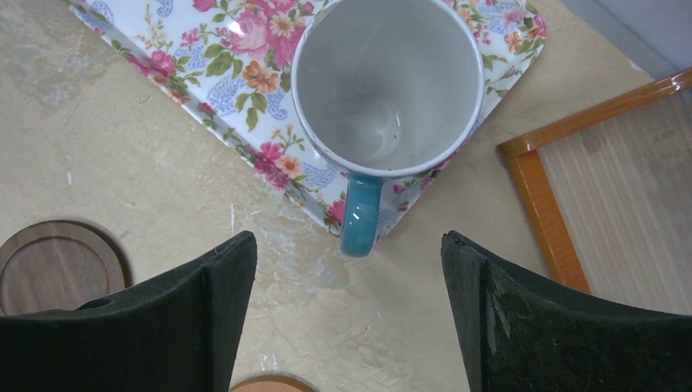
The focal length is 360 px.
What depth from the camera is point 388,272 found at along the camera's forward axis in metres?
0.253

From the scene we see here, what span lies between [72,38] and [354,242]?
246 mm

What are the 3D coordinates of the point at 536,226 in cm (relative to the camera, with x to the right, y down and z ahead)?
(12.5, 1.7, 23.9)

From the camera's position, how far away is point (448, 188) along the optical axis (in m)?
0.257

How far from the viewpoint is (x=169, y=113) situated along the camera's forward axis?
0.804 ft

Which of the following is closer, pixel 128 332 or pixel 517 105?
pixel 128 332

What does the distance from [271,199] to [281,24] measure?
12.3 centimetres

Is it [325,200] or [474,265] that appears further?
[325,200]

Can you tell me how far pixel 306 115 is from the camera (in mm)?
147

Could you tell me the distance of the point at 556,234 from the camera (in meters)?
0.238

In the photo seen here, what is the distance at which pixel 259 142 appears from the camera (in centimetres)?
24.6

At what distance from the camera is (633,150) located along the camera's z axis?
0.265m

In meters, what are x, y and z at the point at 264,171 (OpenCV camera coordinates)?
(-0.058, -0.020, 0.234)

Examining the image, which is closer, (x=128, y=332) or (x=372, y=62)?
(x=128, y=332)

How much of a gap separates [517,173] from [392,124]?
0.298 ft

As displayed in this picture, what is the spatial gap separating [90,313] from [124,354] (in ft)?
0.034

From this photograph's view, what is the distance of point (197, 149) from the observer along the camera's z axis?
24.6 centimetres

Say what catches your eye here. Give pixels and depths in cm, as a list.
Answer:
- light blue ceramic mug (385, 90): 22.7 cm
- rectangular floral tray (237, 49): 24.5 cm
